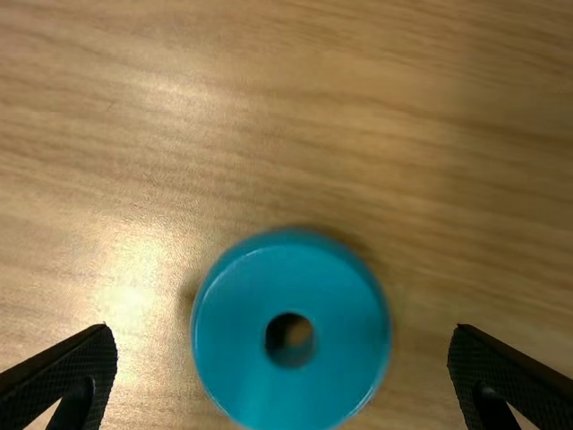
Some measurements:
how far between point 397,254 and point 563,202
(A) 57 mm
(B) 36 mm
A
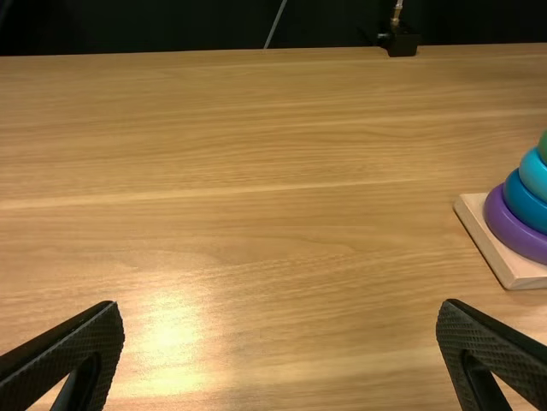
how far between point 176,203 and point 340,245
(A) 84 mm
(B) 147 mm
B
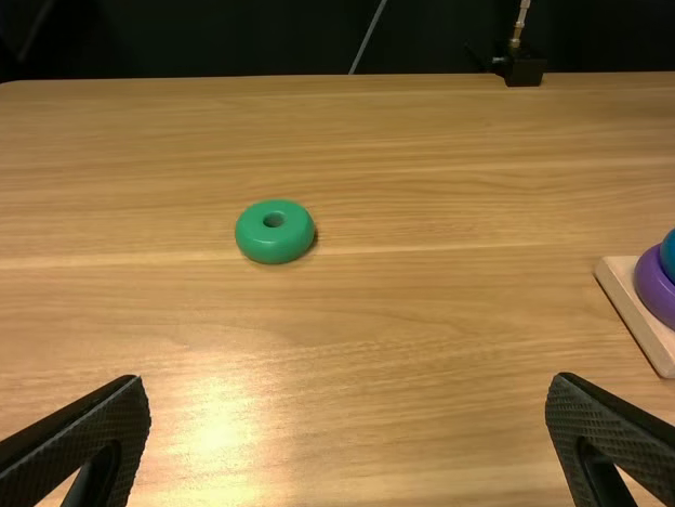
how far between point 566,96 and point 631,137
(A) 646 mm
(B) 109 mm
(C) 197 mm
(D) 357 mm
B
